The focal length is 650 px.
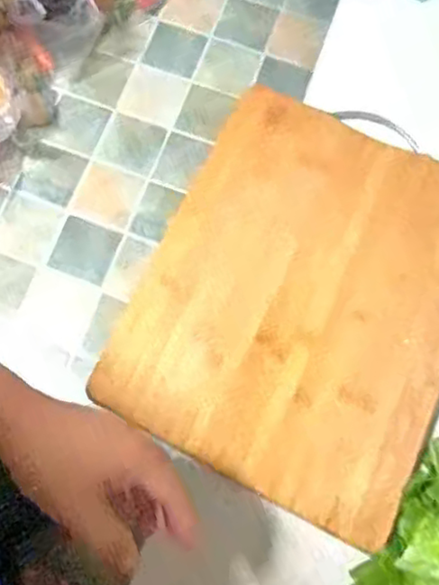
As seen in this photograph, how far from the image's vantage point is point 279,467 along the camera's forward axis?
62.4 centimetres

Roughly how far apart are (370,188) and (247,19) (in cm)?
119.4

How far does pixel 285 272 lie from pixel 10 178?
1019mm

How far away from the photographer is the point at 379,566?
60.5cm

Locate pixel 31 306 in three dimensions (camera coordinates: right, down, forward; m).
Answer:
(-0.435, 0.034, 1.478)

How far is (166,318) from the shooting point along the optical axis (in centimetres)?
65.0

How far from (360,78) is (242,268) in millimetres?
343

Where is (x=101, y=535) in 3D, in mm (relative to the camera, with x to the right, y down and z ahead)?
(-80, 161, 451)

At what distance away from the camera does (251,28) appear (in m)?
1.698

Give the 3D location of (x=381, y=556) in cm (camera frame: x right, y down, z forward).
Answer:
(13.4, 22.1, 60.7)

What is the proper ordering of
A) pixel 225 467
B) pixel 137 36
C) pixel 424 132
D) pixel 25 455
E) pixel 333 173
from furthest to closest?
pixel 137 36 > pixel 424 132 > pixel 333 173 > pixel 225 467 > pixel 25 455

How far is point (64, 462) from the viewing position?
17.35 inches

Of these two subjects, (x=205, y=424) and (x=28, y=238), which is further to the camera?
(x=28, y=238)

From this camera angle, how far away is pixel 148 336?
25.40 inches

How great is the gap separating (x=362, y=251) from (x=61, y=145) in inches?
40.85

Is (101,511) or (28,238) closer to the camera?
(101,511)

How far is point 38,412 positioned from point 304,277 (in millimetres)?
323

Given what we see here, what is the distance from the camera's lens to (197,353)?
64.7cm

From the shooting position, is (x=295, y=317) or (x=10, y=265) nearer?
(x=295, y=317)

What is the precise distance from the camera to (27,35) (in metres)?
1.455

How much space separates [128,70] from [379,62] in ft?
3.100

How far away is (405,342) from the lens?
2.174 feet

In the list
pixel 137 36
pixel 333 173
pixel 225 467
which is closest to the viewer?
pixel 225 467
